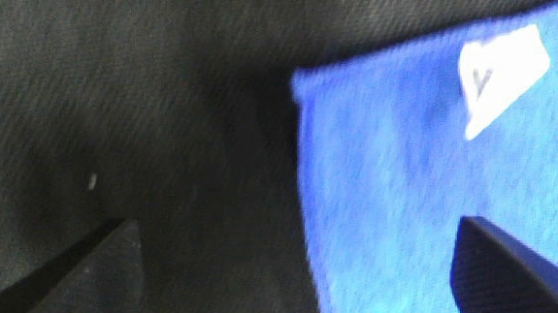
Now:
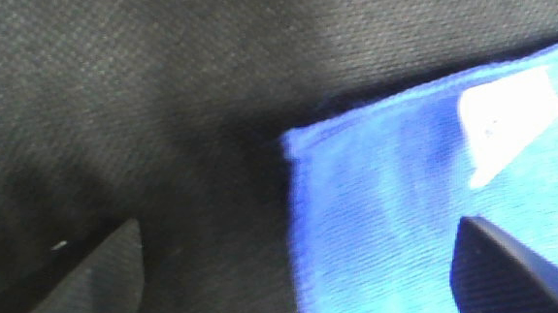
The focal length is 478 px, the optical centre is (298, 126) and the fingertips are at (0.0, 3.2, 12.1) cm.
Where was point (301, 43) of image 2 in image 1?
out of view
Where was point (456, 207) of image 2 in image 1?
[450, 157]
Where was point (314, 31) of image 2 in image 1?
out of view
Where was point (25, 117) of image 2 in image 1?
[64, 61]
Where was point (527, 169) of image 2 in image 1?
[518, 124]
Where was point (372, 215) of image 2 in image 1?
[371, 163]
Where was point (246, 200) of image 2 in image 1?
[258, 144]
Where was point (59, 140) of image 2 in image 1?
[93, 85]
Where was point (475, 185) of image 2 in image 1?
[468, 138]
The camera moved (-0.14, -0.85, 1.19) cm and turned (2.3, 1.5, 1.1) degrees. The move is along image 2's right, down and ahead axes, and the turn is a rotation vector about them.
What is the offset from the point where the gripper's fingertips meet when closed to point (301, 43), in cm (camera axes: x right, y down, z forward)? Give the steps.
Same point in image 1: out of view, so can't triangulate
Depth by eye ≈ 12.1 cm
Right of the camera = (x - centre x) * depth / focal length = (301 - 298) * 12.1 / 478 = 0.1 cm
Down from the camera = (y - centre y) * depth / focal length = (43 - 126) * 12.1 / 478 = -2.1 cm
Offset = (right, down, depth) - fingertips = (0.1, -2.1, 12.1) - (0.0, 3.2, 12.1) = (0.1, -5.3, 0.0) cm
Would closing now pinch that exact spot? no
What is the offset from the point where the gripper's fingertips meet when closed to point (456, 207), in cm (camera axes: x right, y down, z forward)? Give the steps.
Same point in image 1: (450, 157)
Lens distortion: small
Without the rotation = (450, 157) rotated by (-2.3, -1.5, -1.1) degrees = (438, 173)
Disparity in y = 173 - 207 = -34 px
Pixels from centre = 173 - 126 = 47 px
Depth = (focal length * move down - pixels from centre * move ahead) / disparity = (478 * (-0.85) - 47 * 1.19) / (-34) = (-406.3 - 55.93) / (-34) = -462.23 / (-34) = 13.6 cm
Right of the camera = (x - centre x) * depth / focal length = (456 - 298) * 13.6 / 478 = 4.5 cm
Down from the camera = (y - centre y) * depth / focal length = (207 - 126) * 13.6 / 478 = 2.3 cm
Offset = (right, down, depth) - fingertips = (4.5, 2.3, 13.6) - (0.0, 3.2, 12.1) = (4.5, -0.9, 1.5) cm
Would closing now pinch that exact spot? no
